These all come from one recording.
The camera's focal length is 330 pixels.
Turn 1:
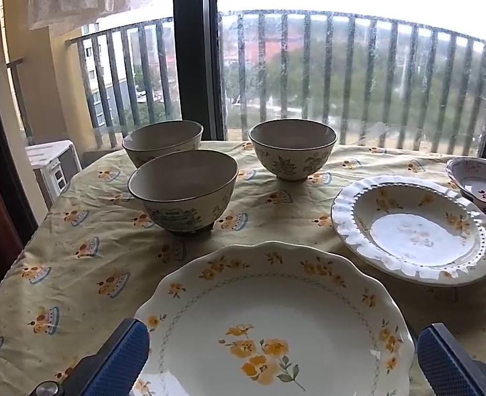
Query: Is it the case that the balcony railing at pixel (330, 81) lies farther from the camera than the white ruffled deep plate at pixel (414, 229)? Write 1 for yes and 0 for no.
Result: 1
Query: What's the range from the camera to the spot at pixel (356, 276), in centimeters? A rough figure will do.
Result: 26
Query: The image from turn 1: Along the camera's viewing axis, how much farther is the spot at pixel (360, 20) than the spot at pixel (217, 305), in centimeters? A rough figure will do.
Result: 35
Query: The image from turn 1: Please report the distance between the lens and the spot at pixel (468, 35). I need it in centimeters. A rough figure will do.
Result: 56
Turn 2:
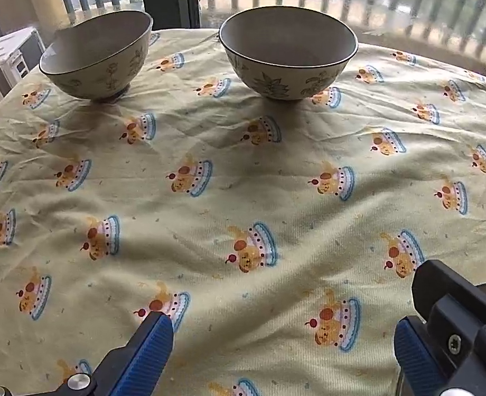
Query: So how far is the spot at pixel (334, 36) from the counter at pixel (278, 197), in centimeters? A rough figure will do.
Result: 18
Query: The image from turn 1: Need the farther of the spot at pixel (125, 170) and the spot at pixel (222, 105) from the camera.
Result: spot at pixel (222, 105)
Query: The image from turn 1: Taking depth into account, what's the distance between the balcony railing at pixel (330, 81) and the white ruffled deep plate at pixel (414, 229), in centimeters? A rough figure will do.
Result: 47
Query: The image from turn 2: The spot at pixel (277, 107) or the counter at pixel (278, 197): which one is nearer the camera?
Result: counter at pixel (278, 197)
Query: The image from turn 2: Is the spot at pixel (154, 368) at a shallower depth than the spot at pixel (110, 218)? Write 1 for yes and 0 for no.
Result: 1
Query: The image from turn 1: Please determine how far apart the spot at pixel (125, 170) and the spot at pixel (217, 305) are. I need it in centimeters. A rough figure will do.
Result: 35
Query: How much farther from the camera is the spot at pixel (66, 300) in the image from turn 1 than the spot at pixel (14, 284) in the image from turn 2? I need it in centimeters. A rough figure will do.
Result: 8
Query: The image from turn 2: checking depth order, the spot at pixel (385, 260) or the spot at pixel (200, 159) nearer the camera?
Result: spot at pixel (385, 260)
